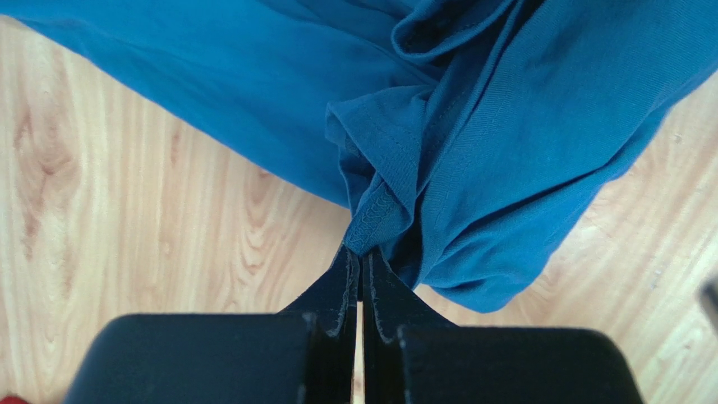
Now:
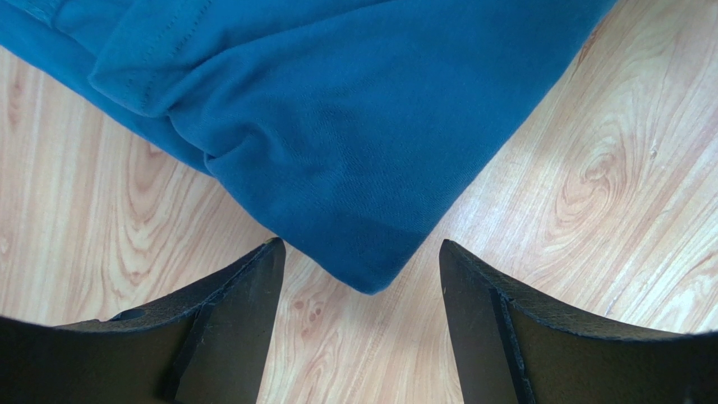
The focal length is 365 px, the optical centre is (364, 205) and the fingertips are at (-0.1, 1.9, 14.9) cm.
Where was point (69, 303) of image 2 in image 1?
[209, 289]
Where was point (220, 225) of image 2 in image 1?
[313, 225]
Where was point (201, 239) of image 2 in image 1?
[299, 237]
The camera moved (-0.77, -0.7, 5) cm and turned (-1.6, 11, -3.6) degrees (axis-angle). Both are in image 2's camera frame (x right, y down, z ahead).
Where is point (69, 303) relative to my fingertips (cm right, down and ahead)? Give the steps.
Same point in image 1: (209, 289)
Lens distortion: small
With the camera's turn undone = (209, 289) rotated by (1.6, -11, 3.6) degrees = (114, 274)
Shift in x = 114 - 69 = 45 px
Pixels from centre = 114 - 364 = -250 px
Depth = (focal length * move right - pixels from centre * move ahead) / shift = (365 * (-0.77) - (-250) * 5) / 45 = (-281.05 - (-1250)) / 45 = 968.95 / 45 = 21.5 cm
Right of the camera ~ -17.6 cm
Down from the camera ~ 5.9 cm
Offset = (right, down, depth) - fingertips = (-17.6, 5.9, 21.5) - (-0.1, 1.9, 14.9) = (-17.5, 4.0, 6.6) cm
Would the fingertips close on that exact spot? no
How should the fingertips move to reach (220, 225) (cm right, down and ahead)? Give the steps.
Same point in image 1: (313, 225)
Lens distortion: small, but the shift is too small to rely on once the turn is undone
Estimated depth ~ 19.2 cm
Right of the camera = (x - centre x) * depth / focal length = (220 - 364) * 19.2 / 365 = -7.6 cm
Down from the camera = (y - centre y) * depth / focal length = (225 - 205) * 19.2 / 365 = 1.1 cm
Offset = (right, down, depth) - fingertips = (-7.6, 1.1, 19.2) - (-0.1, 1.9, 14.9) = (-7.5, -0.8, 4.3) cm
Would the fingertips close on that exact spot? no
